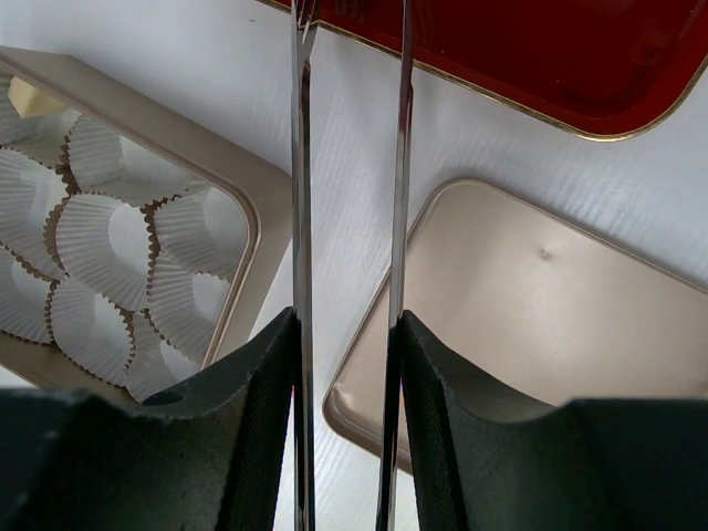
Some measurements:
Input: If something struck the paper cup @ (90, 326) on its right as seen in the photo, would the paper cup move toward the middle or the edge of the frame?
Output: the edge
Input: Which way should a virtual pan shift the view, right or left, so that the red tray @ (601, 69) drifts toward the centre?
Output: right
